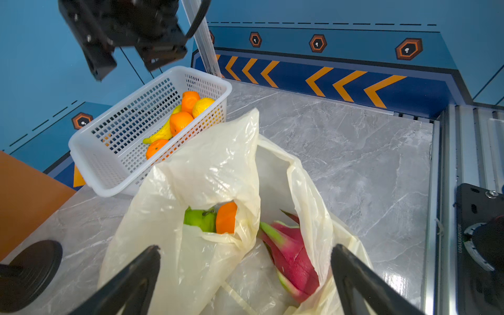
Which way, right or left in the image, would the orange at [181, 119] be shoved if the pink dragon fruit at [281, 236] were pushed straight into it?
Answer:
left
To carry the orange at [181, 119] over to the pink dragon fruit at [281, 236], should the arm head toward the right side of the frame?
Answer:
yes
Towing the pink dragon fruit at [281, 236] and the orange at [181, 119] away from the lens together, is the pink dragon fruit at [281, 236] the trailing one?
Answer:
yes
